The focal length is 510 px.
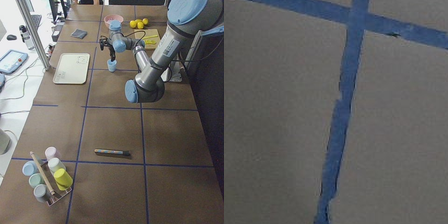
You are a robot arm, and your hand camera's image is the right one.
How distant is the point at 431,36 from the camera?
29.6 cm

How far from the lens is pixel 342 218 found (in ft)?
0.89

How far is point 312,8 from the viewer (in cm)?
28.1

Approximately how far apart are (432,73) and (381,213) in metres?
0.09

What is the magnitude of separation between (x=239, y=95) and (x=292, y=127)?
32mm

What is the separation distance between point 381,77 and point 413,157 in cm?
4.9

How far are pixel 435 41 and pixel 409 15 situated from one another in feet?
0.07

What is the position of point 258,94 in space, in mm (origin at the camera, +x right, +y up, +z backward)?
(-41, 9, -268)

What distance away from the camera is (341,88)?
11.00 inches

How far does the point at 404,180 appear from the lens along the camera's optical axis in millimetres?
282

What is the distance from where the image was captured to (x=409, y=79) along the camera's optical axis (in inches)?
11.40

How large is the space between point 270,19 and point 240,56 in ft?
0.08

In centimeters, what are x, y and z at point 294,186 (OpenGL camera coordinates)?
(-2.2, -3.9, -26.7)

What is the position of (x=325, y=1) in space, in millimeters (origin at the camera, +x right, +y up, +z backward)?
(-6, 60, -283)

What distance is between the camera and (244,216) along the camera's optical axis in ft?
0.85

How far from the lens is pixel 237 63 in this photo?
268 millimetres

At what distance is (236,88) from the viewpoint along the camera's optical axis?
0.27m
